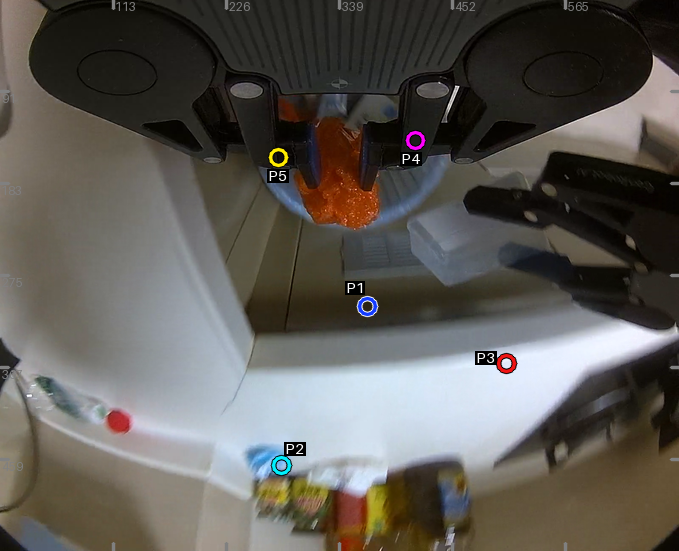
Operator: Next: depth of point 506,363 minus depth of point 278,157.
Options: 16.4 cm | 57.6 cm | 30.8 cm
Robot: 16.4 cm
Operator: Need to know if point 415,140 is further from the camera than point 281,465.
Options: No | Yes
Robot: No
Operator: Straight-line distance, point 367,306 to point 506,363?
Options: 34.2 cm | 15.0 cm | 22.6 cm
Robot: 15.0 cm
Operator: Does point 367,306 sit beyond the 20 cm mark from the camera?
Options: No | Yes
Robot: Yes
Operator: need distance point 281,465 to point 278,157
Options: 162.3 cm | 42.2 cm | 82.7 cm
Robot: 42.2 cm
